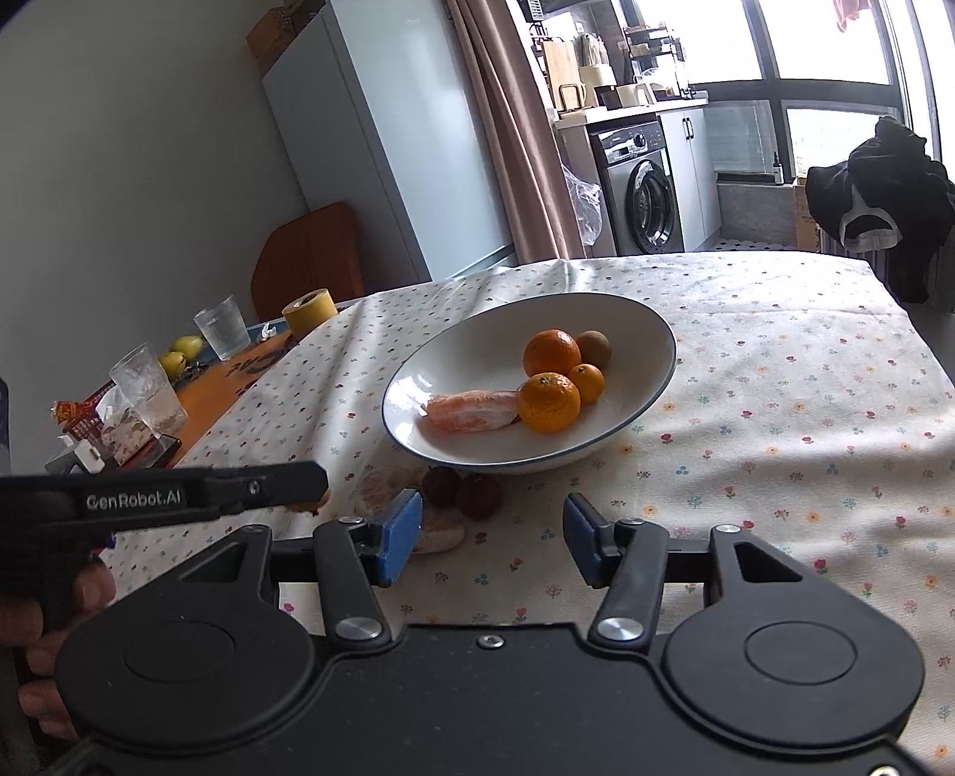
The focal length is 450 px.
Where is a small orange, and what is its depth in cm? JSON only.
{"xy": [548, 400], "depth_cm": 26.6}
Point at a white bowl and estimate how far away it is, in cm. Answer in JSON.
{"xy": [476, 354], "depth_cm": 37.4}
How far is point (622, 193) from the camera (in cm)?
159.5
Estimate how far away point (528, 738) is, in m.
0.038
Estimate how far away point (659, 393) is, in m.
0.231
